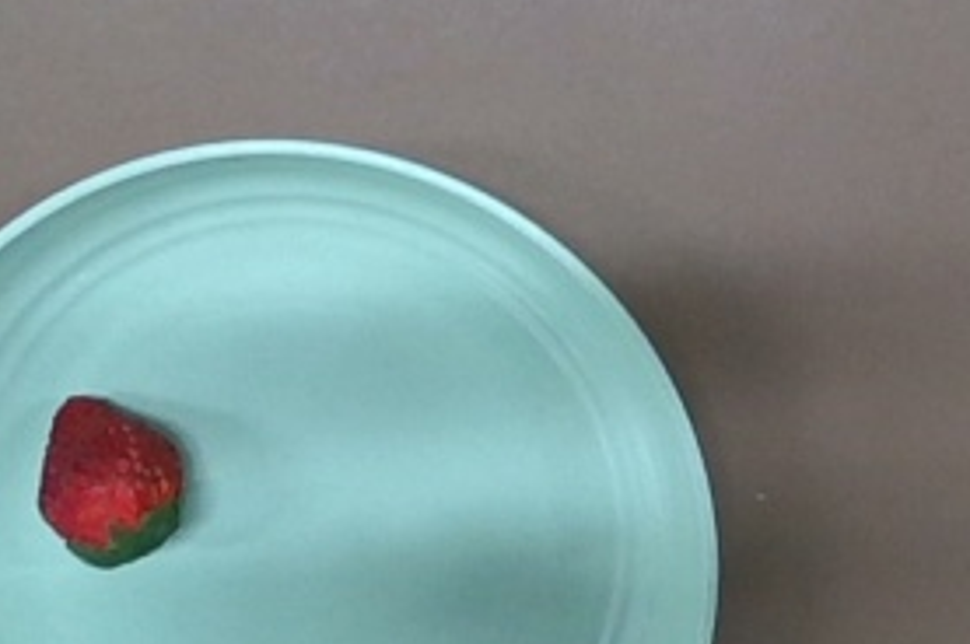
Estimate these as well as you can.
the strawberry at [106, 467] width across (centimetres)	3
